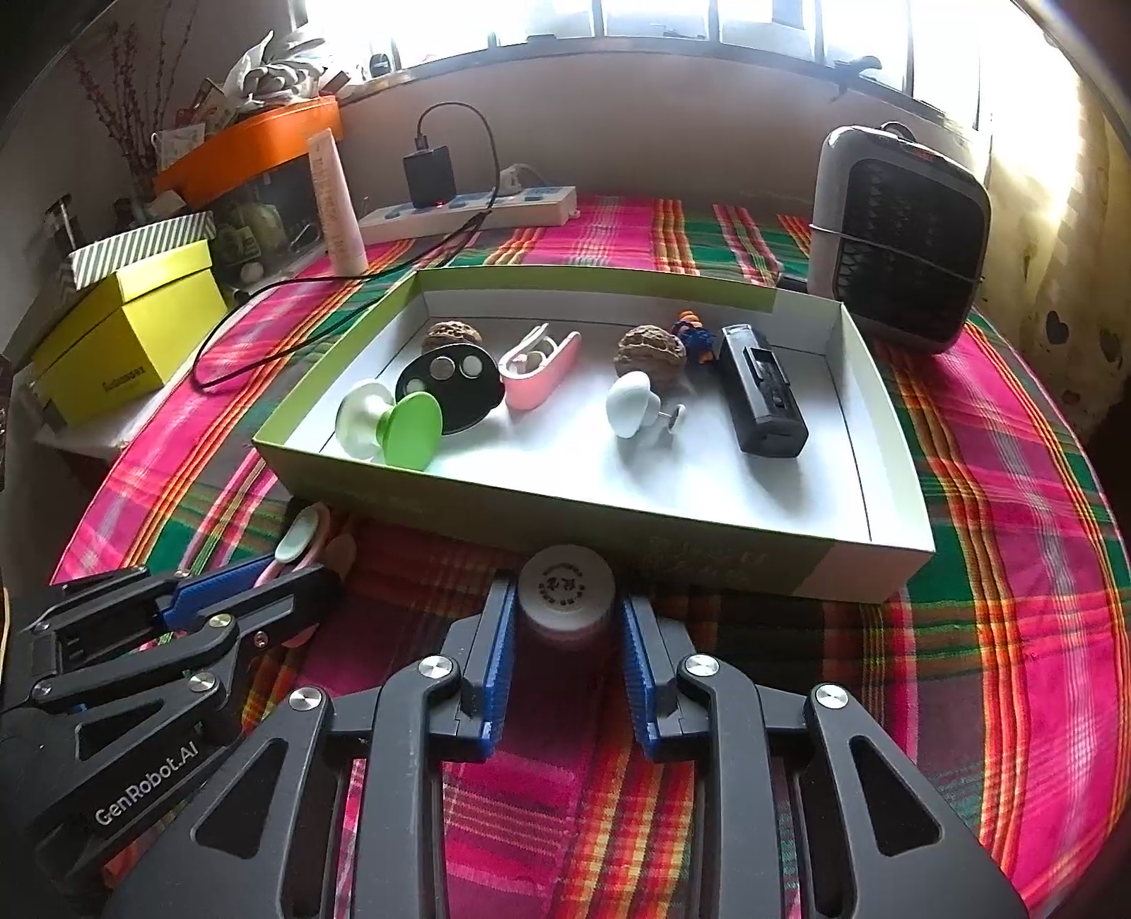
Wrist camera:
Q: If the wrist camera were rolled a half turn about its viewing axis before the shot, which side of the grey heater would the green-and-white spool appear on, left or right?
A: right
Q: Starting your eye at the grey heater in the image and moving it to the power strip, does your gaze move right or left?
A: left
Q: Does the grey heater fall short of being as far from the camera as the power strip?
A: yes
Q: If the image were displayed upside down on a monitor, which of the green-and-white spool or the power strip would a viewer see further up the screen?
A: the green-and-white spool
